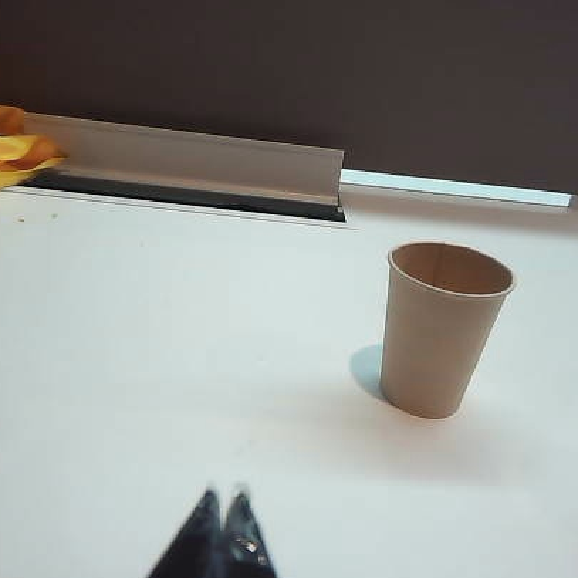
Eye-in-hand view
Along the approach vector, what's the offset from the TCP to the tan cup? (in centimeters) Answer in JSON.
=> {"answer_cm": 23.5}
Is the tan cup right of the gripper or left of it? Answer in JSON.
=> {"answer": "right"}
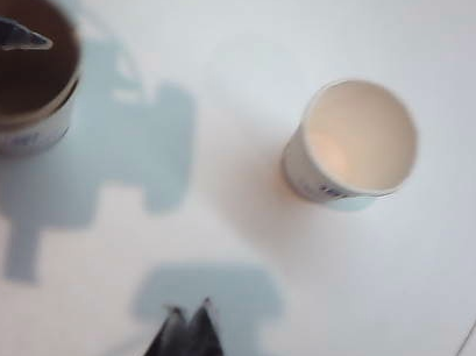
Along the approach vector, what's the offset from the TCP to the lone white cup? (in centimeters) Answer in JSON.
=> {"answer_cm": 25.2}
Is the lone white cup right of the gripper or left of it? Answer in JSON.
=> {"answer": "right"}
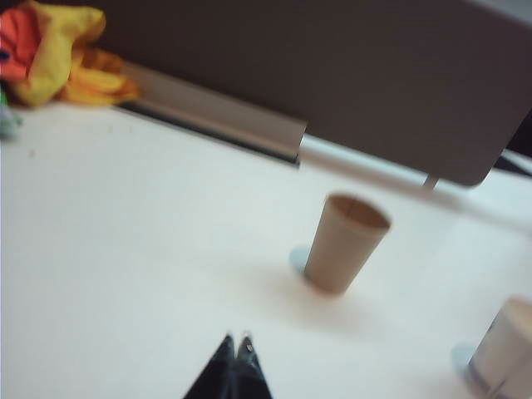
Along the approach vector, what's the offset from the TCP to the white cup at column 507, row 350? (in centimeters) Answer in JSON.
=> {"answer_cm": 17.1}
Is the tan cup at column 344, row 242 right of the gripper or left of it? Answer in JSON.
=> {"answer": "right"}
